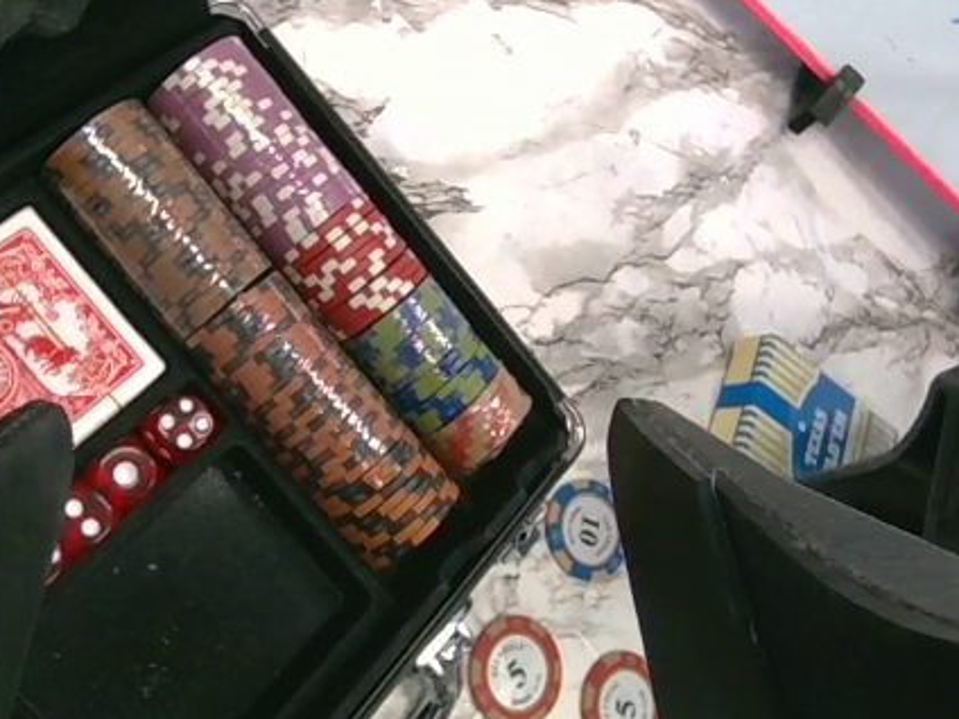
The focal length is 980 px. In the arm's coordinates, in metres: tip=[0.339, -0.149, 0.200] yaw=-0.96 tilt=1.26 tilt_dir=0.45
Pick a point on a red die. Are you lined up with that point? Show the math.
Red die: pixel (179, 428)
Spot straight below the gripper: (110, 530)
Error right in the picture ≈ 0.017 m
Error up in the picture ≈ 0.032 m
Picture right, in the arm's axes = (cos(yaw), sin(yaw)) = (cos(-0.96), sin(-0.96)) = (0.574, -0.819)
Picture up, in the arm's axes = (-sin(yaw), cos(yaw)) = (0.819, 0.574)
Move = error right × picture right + error up × picture up = 0.017 × (0.574, -0.819) + 0.032 × (0.819, 0.574) = (0.036, 0.004) m
Goal = tip + move = (0.339, -0.149) + (0.036, 0.004) = (0.375, -0.145) m
Length of the move = √(0.036² + 0.004²) = 0.036 m
Lined up (within 0.02 m)? 0.036 ≥ 0.02, so no
